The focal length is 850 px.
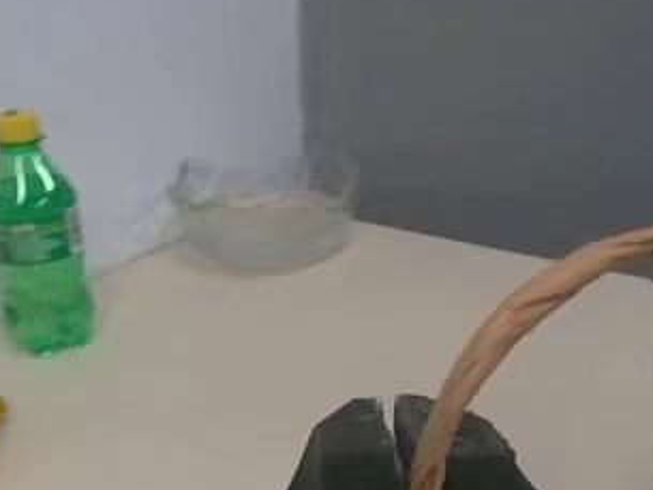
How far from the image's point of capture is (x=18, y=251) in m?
0.561

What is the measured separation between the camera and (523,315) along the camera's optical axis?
0.269ft

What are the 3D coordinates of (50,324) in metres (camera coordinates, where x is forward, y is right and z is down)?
(0.586, -0.192, 0.056)

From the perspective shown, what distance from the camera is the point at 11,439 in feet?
1.603

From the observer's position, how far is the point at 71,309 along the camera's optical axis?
0.591 meters

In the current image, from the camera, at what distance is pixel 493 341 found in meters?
0.081

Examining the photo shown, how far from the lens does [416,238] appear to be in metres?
0.773

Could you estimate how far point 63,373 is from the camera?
0.565 meters

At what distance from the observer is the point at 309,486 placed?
71 millimetres

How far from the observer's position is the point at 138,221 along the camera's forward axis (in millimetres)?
746
